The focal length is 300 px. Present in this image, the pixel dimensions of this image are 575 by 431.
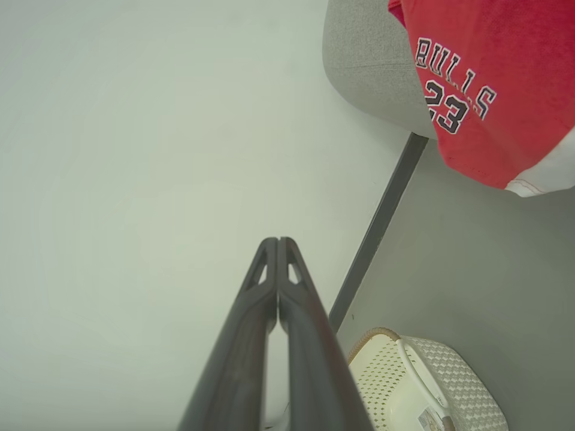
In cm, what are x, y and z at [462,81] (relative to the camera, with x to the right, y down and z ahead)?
(10.0, -7.7, 17.1)

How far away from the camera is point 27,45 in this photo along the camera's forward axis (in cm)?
43.4

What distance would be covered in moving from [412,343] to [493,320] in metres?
0.138

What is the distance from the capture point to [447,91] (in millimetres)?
190

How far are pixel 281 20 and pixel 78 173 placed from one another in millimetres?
438

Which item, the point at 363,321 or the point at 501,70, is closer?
the point at 501,70

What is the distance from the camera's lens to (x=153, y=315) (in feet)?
2.321

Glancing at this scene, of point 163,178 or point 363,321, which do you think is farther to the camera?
point 363,321

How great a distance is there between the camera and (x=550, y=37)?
0.132 metres

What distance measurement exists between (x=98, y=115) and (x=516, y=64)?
561 millimetres

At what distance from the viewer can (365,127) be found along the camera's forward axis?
0.623 m

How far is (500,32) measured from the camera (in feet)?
0.464

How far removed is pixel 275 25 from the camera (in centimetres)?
50.3

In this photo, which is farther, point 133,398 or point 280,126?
point 133,398

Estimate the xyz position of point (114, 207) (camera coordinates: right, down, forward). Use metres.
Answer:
(-0.334, -0.016, 0.572)

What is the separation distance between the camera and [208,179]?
59.3 cm

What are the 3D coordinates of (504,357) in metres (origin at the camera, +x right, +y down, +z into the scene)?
(0.340, 0.222, 0.434)

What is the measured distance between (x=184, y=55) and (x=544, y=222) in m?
0.612

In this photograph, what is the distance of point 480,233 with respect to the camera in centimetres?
52.0

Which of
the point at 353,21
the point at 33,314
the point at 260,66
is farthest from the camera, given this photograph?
the point at 33,314

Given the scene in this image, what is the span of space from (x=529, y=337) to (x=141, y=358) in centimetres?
84.8

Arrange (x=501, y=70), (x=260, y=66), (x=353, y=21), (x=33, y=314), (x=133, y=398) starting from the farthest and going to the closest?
(x=133, y=398)
(x=33, y=314)
(x=260, y=66)
(x=353, y=21)
(x=501, y=70)

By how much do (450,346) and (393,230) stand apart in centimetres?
30.1
